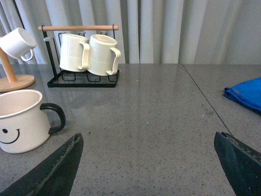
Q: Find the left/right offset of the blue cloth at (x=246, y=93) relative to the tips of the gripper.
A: Best guess: 30.1 centimeters right.
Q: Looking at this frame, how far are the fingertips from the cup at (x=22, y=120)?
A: Roughly 24.5 centimeters.
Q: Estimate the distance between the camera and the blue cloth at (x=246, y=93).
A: I'd say 42.9 centimeters.
